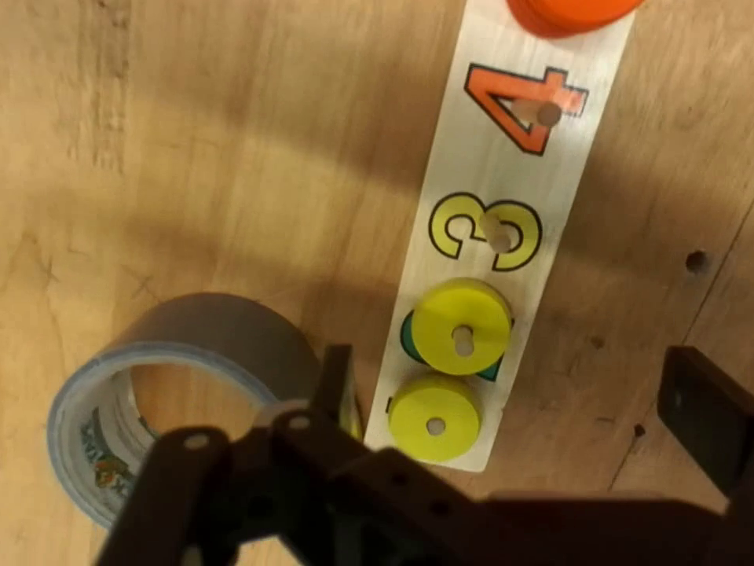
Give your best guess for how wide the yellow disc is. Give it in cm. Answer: 3.7 cm
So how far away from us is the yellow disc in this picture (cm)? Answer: 23.1 cm
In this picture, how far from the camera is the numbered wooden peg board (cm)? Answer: 21.3 cm
